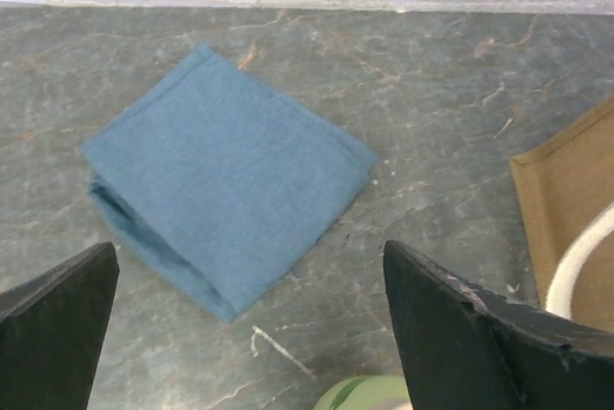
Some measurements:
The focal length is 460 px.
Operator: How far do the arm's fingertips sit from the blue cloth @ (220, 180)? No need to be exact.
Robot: 29 centimetres.
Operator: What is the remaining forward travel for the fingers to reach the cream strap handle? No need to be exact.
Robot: 6 centimetres.
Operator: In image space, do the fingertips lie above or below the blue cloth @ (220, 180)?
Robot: Below.
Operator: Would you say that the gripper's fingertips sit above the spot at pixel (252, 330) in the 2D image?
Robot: Yes.
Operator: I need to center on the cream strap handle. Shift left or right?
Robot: Right.
